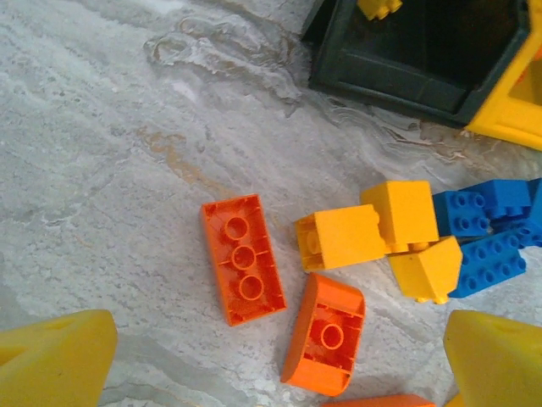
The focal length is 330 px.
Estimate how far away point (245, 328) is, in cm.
18.8
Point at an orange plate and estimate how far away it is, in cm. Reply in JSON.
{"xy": [234, 222], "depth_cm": 18.2}
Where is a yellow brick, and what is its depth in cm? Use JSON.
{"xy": [335, 237], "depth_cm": 18.2}
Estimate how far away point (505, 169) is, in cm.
27.8
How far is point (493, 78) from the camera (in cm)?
21.1
